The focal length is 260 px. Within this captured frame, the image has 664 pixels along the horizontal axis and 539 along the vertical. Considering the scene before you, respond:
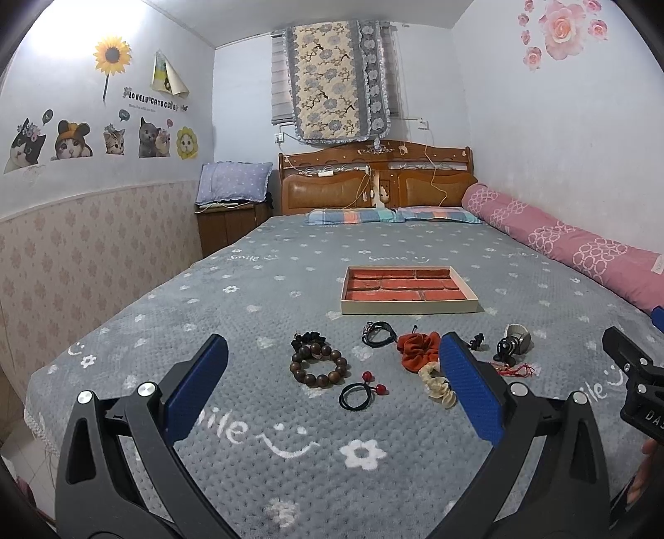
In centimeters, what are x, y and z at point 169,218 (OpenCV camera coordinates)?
(-126.0, -35.9, 169.0)

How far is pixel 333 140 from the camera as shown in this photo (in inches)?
82.00

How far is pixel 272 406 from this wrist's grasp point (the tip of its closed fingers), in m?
0.267

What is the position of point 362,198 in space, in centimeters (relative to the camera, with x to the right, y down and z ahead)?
(26.2, -55.5, 211.9)

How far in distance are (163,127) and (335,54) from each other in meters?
1.654

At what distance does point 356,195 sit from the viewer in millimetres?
2112

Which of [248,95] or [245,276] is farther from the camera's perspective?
[248,95]

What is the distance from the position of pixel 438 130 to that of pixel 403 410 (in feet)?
7.979

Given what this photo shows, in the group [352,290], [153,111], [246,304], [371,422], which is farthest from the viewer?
[153,111]

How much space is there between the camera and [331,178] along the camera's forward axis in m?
2.160

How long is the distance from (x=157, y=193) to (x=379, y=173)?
71.82 inches

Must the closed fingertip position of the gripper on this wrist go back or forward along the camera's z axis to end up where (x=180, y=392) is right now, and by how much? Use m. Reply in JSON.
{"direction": "back", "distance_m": 0.063}

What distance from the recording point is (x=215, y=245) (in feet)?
6.976

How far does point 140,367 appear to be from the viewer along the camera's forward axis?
1.167 feet

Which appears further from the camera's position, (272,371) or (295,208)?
(295,208)

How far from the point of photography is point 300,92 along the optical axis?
1941 millimetres

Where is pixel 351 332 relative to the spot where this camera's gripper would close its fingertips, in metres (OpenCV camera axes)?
(0.041, 0.106, 0.389)

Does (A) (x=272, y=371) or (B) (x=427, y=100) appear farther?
(B) (x=427, y=100)

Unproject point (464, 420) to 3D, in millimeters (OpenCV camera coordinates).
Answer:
(178, 211, 264)

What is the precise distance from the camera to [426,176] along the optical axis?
2.067m

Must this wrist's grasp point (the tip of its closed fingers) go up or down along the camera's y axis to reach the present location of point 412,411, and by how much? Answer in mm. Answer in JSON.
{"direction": "down", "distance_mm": 170}

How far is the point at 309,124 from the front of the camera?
203.4 cm

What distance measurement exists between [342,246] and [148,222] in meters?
1.375

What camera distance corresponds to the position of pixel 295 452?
0.796 ft

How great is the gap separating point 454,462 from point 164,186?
7.074 ft

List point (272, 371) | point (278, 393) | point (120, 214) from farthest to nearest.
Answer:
point (120, 214) → point (272, 371) → point (278, 393)

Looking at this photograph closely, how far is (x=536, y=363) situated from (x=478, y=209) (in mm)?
1655
